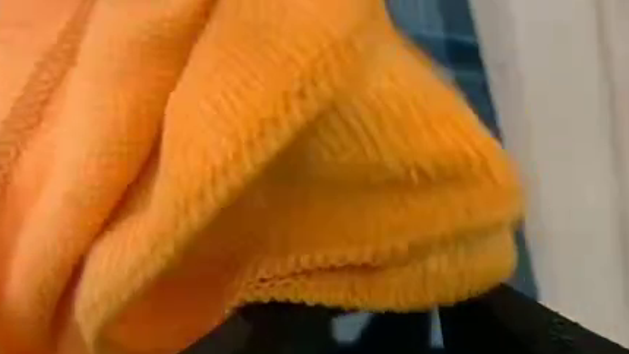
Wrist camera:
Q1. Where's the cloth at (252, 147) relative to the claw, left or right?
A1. left

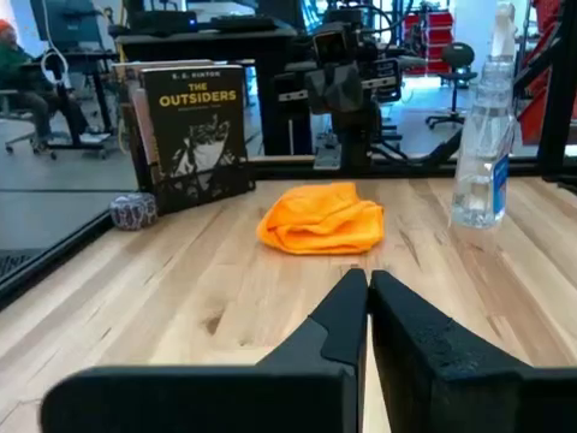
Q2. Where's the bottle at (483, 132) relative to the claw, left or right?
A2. right

